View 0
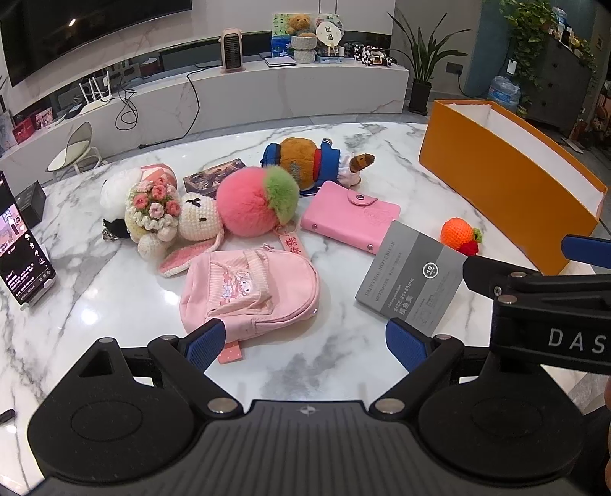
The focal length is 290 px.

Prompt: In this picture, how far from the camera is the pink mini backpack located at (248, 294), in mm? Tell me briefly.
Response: Approximately 232 mm.

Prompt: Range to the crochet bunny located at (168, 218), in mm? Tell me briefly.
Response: 263 mm or so.

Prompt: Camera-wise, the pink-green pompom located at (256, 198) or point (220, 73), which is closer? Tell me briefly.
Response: The pink-green pompom located at (256, 198).

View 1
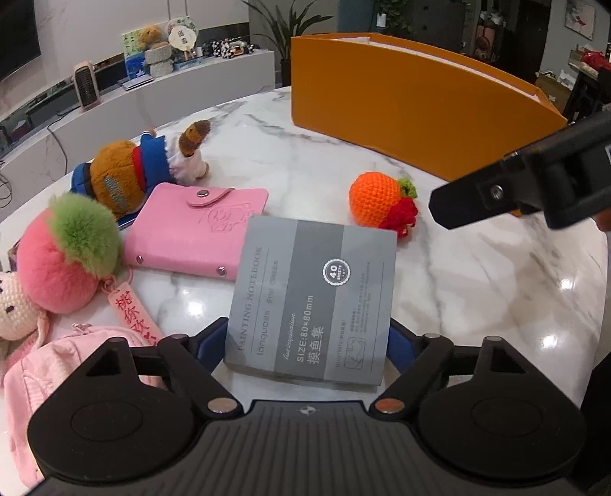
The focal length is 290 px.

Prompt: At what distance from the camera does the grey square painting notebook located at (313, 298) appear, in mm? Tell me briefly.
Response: 134 mm from the camera.

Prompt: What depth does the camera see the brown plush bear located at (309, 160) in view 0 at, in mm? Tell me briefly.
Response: The brown plush bear located at (309, 160) in view 0 sits about 344 mm away.

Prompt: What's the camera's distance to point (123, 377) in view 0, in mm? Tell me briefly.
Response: Point (123, 377) in view 0 sits about 63 mm away.

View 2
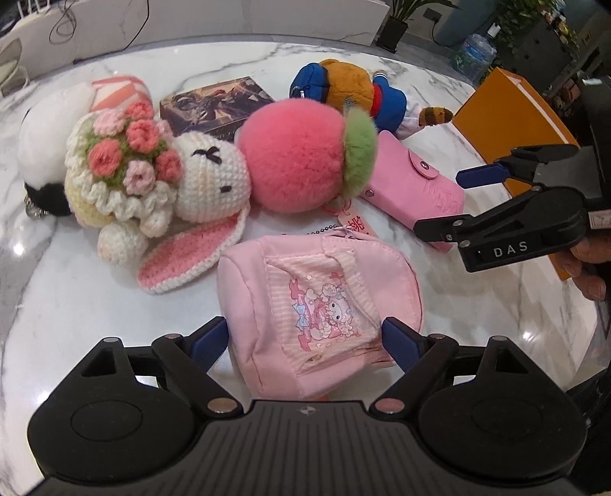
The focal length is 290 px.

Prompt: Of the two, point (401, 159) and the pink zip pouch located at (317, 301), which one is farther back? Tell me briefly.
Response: Point (401, 159) sits farther back.

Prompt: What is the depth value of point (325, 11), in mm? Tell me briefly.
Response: That's 1026 mm.

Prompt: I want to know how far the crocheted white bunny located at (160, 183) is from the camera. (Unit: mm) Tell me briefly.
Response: 120 mm.

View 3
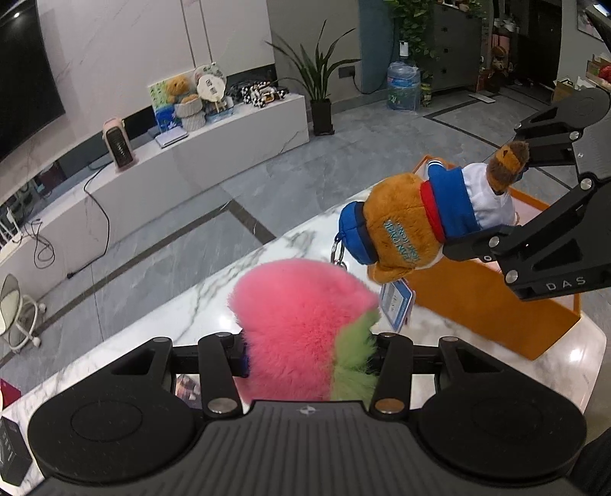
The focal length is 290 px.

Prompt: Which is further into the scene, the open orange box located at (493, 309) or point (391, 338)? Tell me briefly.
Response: the open orange box located at (493, 309)

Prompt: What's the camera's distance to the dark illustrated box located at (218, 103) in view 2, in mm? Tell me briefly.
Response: Close to 198 mm.

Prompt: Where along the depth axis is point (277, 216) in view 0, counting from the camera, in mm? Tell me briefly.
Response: Roughly 300 mm.

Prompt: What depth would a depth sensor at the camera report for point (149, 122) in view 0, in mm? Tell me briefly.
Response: I'd estimate 1206 mm.

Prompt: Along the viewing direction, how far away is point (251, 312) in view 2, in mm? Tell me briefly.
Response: 126 mm or so.

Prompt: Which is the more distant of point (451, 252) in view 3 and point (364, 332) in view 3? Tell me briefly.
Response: Point (451, 252) in view 3, by depth.

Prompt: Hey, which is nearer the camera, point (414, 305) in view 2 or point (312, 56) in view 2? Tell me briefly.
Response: Point (414, 305) in view 2 is closer.

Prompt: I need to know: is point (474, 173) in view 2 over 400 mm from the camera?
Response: No

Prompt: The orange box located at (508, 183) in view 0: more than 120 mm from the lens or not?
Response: Yes

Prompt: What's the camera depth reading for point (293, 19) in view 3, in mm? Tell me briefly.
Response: 1298 mm.

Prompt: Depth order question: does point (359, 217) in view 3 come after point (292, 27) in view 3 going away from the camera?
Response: No

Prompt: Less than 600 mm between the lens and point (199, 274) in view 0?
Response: Yes

